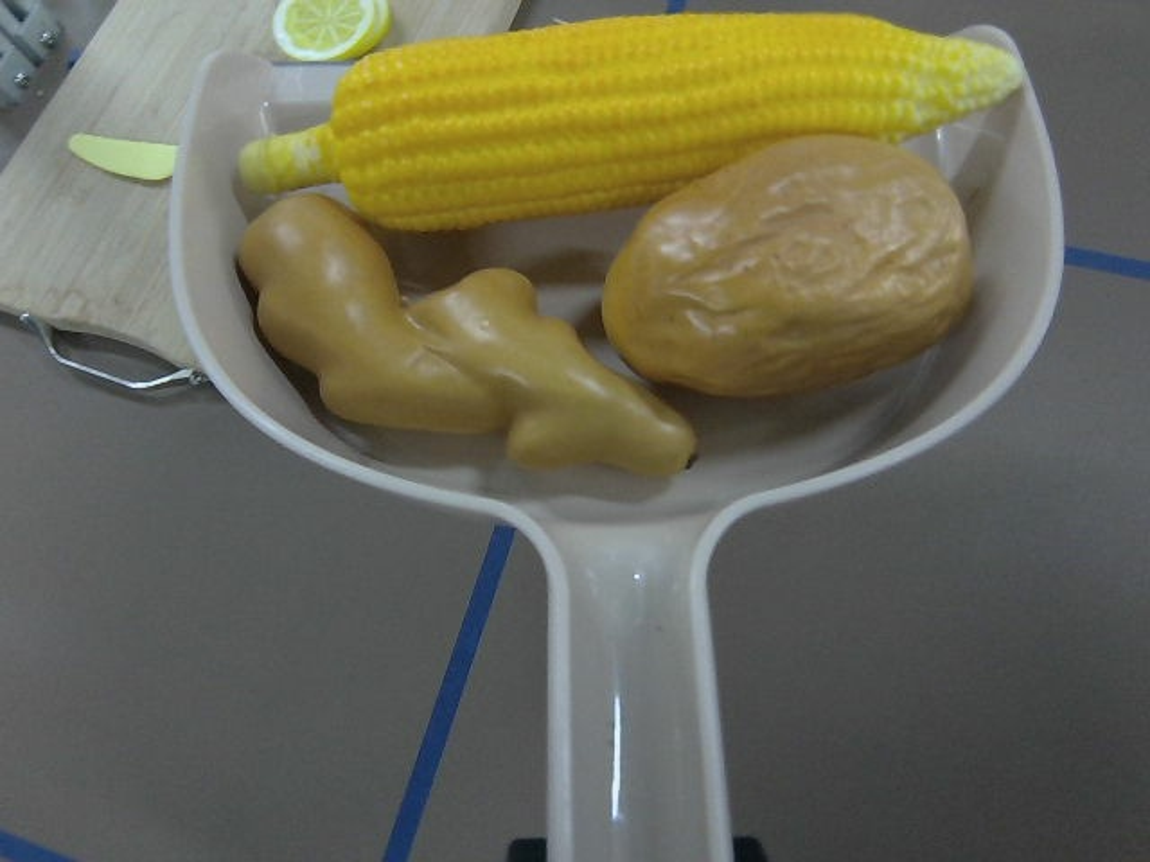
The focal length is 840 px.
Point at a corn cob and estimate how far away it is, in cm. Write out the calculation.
Pixel: (593, 115)
Edges: (242, 161), (1015, 59)
Size in the image = sqrt((1015 - 242)**2 + (161 - 59)**2) = 780 px
Actual size ~ 18.7 cm
Distance from the camera = focal length * actual size / size in the image = 840 * 18.7 / 780 = 20.1 cm
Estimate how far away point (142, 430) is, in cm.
42.0
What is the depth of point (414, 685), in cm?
36.3
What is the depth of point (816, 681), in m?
0.344
